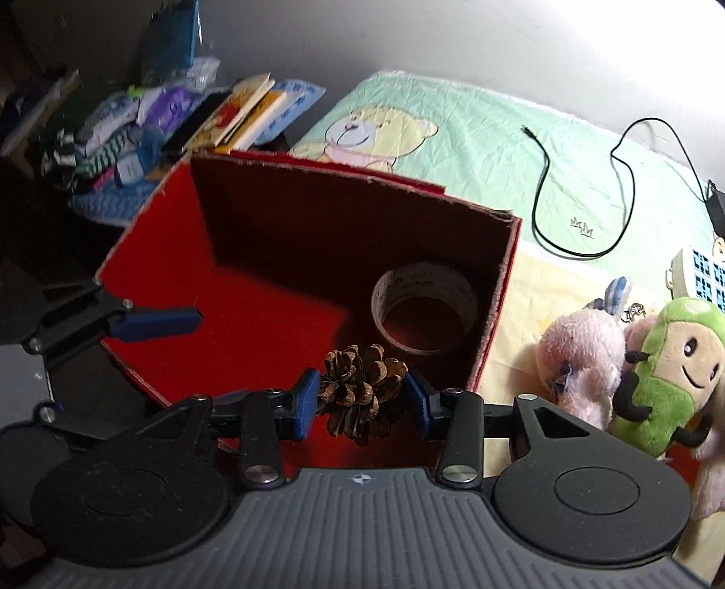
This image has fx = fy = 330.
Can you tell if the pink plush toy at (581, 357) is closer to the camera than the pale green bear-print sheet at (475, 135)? Yes.
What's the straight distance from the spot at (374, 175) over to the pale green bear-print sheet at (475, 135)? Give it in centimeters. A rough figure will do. 29 cm.
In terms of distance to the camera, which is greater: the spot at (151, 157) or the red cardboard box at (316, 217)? The spot at (151, 157).
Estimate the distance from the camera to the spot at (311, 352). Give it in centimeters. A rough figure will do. 30 cm.
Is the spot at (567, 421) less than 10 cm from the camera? Yes.
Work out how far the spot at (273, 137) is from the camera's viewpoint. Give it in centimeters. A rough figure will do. 52 cm.
